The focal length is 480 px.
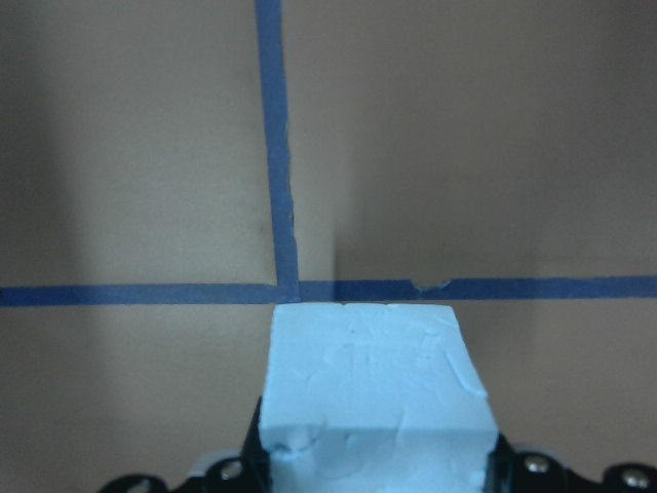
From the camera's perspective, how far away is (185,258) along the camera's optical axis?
0.692 feet

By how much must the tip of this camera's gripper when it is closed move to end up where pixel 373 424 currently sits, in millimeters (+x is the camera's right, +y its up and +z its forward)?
(-2, 15, -46)

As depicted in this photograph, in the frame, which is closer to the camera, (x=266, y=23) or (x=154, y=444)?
(x=266, y=23)

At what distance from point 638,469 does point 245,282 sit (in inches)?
6.10

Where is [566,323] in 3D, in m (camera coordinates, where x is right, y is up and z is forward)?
(0.102, -0.033, 0.206)

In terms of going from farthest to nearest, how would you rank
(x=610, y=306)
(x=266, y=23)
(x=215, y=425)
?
(x=215, y=425) > (x=610, y=306) > (x=266, y=23)

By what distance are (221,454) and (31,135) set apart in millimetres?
172

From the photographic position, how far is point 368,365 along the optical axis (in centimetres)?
13.2

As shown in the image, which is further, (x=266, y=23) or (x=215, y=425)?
(x=215, y=425)

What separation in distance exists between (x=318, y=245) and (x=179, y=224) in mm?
61

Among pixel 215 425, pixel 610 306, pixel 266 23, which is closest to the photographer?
pixel 266 23

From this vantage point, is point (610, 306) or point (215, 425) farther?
point (215, 425)

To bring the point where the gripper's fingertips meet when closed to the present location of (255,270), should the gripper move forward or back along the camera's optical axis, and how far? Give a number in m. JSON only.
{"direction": "forward", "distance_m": 0.050}

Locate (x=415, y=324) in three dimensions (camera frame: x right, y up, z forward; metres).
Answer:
(0.027, -0.024, 0.151)

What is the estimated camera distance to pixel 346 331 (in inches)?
5.81

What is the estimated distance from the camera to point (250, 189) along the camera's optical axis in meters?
0.200

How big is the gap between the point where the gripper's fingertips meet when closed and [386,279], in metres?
0.065

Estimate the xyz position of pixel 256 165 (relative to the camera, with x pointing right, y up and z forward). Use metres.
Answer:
(-0.031, 0.033, 0.197)

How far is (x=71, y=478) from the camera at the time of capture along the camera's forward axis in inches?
9.90

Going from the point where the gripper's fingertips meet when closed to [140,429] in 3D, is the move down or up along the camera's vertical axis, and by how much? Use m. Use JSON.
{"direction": "down", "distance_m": 0.034}

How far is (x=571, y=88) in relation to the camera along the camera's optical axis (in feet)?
0.589

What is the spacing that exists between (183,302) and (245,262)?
36 millimetres

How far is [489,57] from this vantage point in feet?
0.586

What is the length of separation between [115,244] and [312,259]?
88 millimetres

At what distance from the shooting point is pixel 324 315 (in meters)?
0.156

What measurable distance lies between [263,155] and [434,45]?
7.8 cm

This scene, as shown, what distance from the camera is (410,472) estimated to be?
0.360 feet
